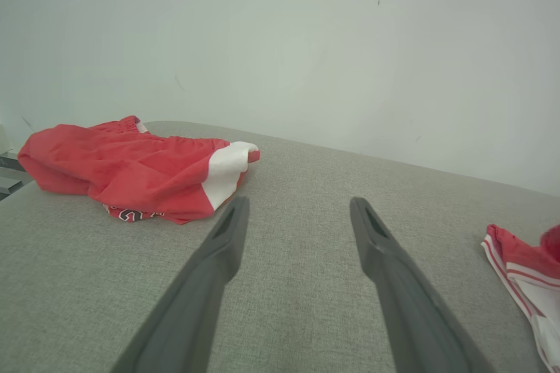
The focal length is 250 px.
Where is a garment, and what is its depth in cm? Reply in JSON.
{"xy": [166, 177], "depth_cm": 22.0}
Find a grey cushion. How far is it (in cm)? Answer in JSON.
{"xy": [67, 271], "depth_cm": 18.5}
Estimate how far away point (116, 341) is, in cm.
15.4
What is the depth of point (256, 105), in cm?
59.9
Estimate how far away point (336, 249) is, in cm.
23.2
